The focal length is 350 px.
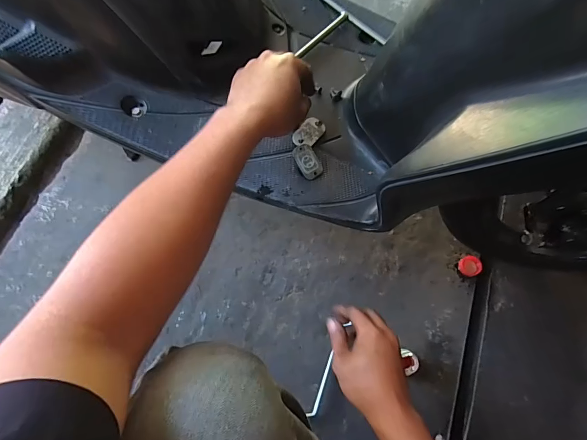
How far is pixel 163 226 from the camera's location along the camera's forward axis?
25.7cm

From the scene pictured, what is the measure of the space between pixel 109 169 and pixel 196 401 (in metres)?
0.717

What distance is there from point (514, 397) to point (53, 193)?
0.992 metres

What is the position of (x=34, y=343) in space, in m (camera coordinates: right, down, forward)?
(-0.141, 0.067, 0.191)

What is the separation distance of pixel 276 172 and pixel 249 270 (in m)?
0.279

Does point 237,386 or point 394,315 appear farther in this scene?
point 394,315

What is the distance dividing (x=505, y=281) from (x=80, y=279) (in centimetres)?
71.6

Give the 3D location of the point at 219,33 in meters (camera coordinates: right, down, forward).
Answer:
(-0.097, -0.244, 0.460)

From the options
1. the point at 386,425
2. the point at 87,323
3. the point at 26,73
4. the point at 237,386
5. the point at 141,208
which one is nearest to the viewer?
the point at 87,323

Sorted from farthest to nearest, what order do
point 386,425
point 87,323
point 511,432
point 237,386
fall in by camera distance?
point 511,432 → point 386,425 → point 237,386 → point 87,323

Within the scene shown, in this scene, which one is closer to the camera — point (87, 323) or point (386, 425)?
point (87, 323)

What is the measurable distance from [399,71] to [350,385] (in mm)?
349

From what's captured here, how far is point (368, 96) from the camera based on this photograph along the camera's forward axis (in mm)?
446

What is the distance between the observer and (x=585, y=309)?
28.11 inches

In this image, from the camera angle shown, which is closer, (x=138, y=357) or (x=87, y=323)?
(x=87, y=323)

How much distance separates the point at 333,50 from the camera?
549 millimetres

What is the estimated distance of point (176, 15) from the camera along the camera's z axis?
16.39 inches

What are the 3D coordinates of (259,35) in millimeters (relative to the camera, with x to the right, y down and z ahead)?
(-49, -270, 513)

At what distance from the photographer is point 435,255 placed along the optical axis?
2.291 feet

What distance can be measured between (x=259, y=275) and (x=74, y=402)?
52.1 cm

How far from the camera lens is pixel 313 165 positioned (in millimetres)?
481

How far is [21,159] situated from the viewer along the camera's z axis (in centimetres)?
83.5

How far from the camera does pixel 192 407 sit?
0.217 metres
